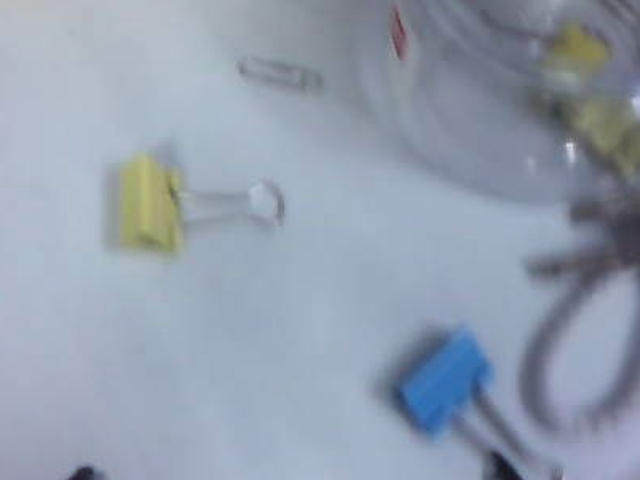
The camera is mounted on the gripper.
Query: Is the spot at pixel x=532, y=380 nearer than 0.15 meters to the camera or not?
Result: no
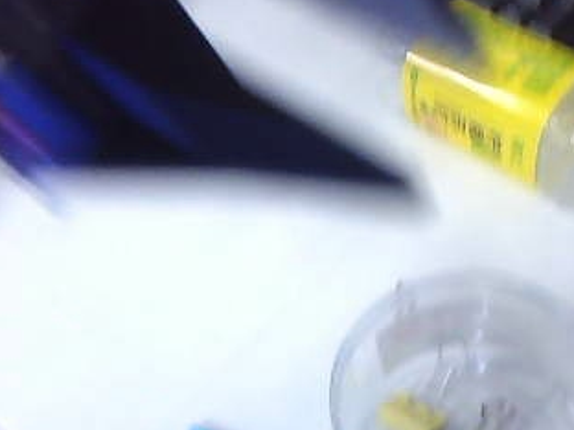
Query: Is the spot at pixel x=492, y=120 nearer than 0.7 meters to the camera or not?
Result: yes
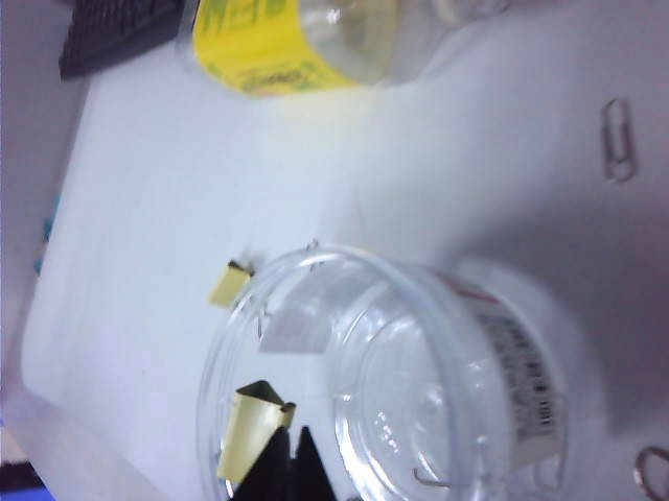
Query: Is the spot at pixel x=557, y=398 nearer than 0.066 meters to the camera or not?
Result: no
